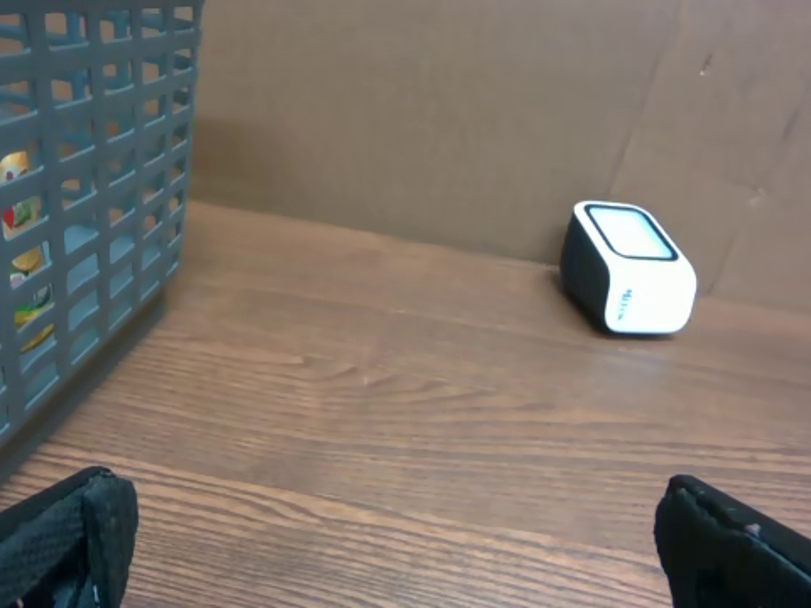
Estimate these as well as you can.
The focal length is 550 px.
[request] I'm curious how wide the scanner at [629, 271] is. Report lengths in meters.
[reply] It measures about 0.127m.
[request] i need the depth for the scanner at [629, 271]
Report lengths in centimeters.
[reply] 47.3cm from the camera.
